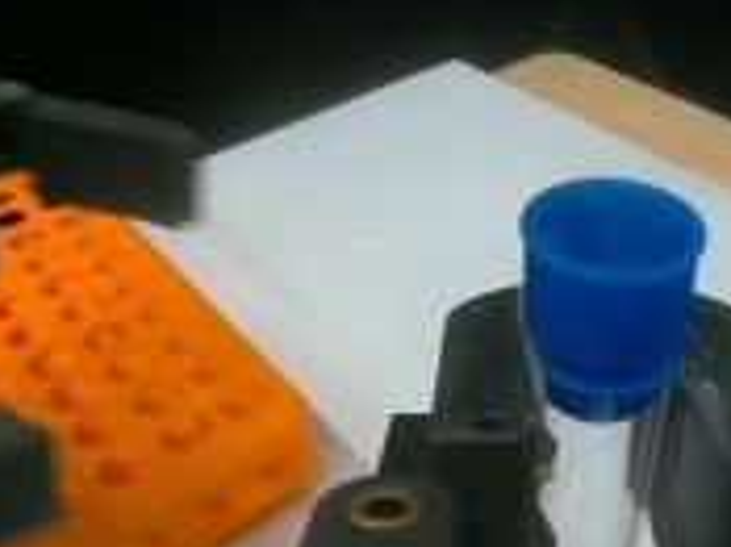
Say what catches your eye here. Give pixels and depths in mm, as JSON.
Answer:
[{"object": "blue-capped tube", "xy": [603, 427], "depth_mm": 74}]

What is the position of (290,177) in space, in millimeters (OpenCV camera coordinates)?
(-41, -55, 548)

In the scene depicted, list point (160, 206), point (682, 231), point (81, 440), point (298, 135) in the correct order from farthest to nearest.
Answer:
1. point (298, 135)
2. point (81, 440)
3. point (160, 206)
4. point (682, 231)

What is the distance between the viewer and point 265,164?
56.3 centimetres

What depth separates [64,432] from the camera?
0.32 m

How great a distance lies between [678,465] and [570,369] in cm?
1.8

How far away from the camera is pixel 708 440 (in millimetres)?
71

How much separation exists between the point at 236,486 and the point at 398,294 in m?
0.15

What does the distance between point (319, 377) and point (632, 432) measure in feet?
1.09

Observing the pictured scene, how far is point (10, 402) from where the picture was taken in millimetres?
338

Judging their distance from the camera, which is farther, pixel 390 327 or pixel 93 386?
pixel 390 327

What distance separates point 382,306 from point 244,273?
7.8cm

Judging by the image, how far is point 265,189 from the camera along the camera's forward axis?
1.769ft

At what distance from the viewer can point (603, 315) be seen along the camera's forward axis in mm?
65

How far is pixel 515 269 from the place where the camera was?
0.45 m

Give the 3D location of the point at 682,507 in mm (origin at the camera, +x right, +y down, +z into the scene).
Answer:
(29, 21, 78)

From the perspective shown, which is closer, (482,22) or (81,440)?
(81,440)

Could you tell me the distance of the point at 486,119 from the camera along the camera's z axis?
0.58m
